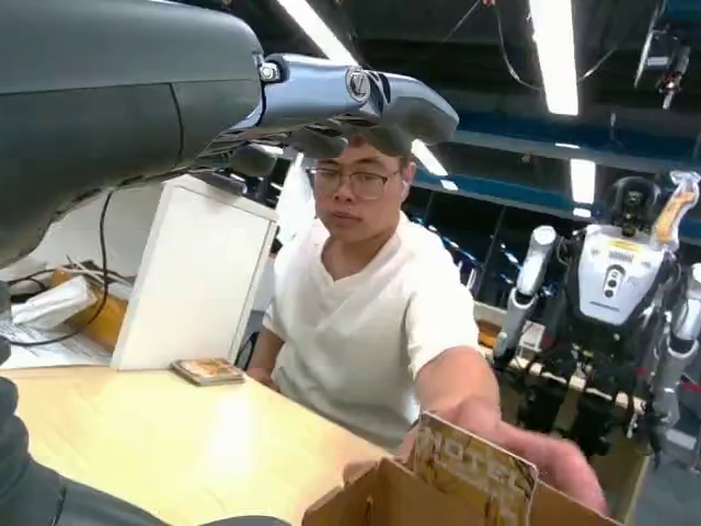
Compute the depth of point <605, 469> in camera coordinates. [centimetres] 194 cm, roughly.
How far is point <655, 210> from where the picture was taken (centimetres)? Roughly 176 cm.
Say how far point <655, 210> is from point <518, 375>. [centimetres] approx 82 cm
Find the distance between point <605, 469> and point <596, 445>. [centimetres] About 30 cm apart.
Point <596, 445> is less than 300 cm from camera, true? True or false? True.
Point <543, 365>: more than 400 cm from the lens or not? True or false? False.
the camera and point <611, 484> more than 100 cm apart? True or false? True.
